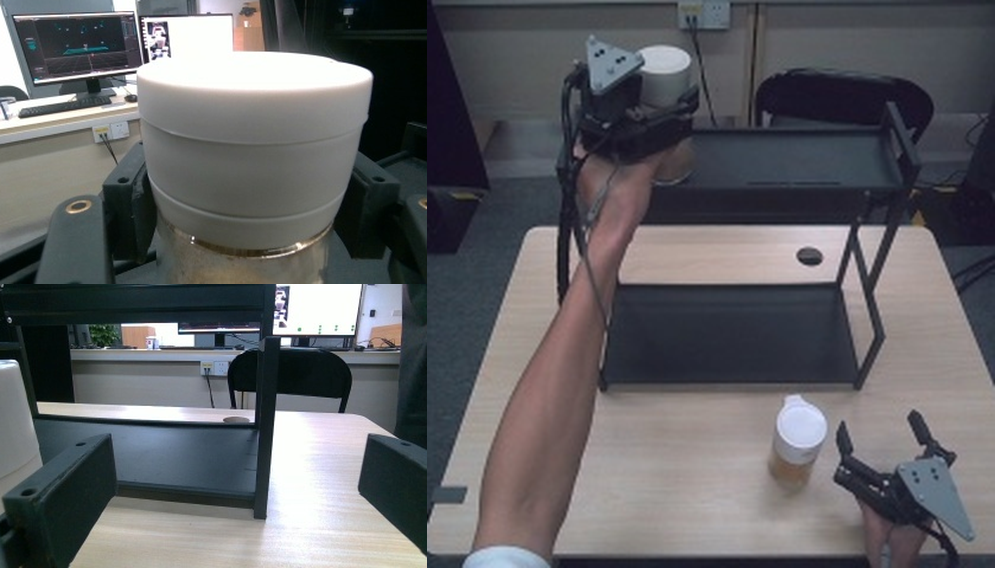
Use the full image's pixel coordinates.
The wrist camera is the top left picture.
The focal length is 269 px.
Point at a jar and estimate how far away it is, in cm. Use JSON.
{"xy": [254, 155], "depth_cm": 5.5}
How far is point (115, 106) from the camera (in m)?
1.39
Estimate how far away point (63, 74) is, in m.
1.47
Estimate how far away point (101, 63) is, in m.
1.55
